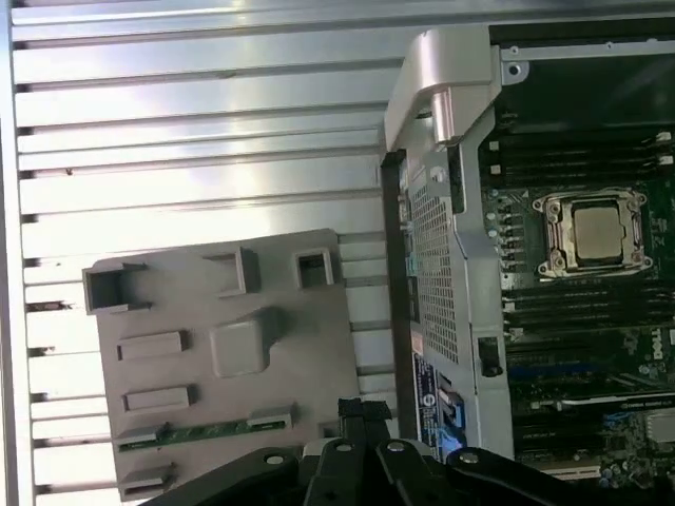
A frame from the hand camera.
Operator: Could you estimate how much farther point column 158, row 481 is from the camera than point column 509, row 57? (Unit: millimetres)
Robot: 121 mm.
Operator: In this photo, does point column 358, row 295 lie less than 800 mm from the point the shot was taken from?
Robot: Yes.
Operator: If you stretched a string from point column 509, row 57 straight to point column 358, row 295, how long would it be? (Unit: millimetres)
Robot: 221 mm.
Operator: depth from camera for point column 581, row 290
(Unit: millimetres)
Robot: 358 mm.
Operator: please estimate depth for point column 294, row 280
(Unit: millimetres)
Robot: 364 mm.
